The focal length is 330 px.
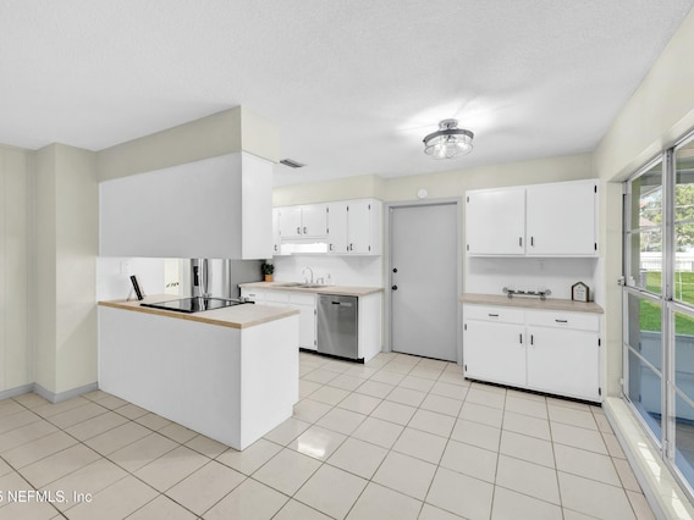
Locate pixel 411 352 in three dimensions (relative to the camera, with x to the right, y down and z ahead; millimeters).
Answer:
(884, 1267, 4509)

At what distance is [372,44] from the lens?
1675 mm

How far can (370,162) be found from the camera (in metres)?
3.86

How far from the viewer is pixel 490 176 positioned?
3941mm

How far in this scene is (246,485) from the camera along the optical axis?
1.98 metres

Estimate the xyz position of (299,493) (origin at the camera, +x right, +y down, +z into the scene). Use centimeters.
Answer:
(-27, 135, 190)

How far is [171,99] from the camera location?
229cm

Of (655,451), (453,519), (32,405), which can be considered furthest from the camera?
(32,405)

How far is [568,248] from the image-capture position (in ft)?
10.6

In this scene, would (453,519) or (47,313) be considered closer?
(453,519)

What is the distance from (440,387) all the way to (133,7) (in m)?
3.65

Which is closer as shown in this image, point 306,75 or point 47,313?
point 306,75

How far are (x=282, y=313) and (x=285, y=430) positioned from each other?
0.92 metres

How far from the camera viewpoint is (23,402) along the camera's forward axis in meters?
3.13

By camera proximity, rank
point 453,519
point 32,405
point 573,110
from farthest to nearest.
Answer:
point 32,405, point 573,110, point 453,519

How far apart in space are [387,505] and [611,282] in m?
2.58

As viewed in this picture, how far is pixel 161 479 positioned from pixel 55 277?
227cm

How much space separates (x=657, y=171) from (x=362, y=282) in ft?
10.9

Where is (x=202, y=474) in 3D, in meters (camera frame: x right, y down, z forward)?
(-0.91, 1.35, 2.08)

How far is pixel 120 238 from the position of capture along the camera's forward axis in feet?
10.6

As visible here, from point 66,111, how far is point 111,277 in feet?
5.61

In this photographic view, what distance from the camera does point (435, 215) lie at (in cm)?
435

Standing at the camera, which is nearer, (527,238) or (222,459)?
(222,459)
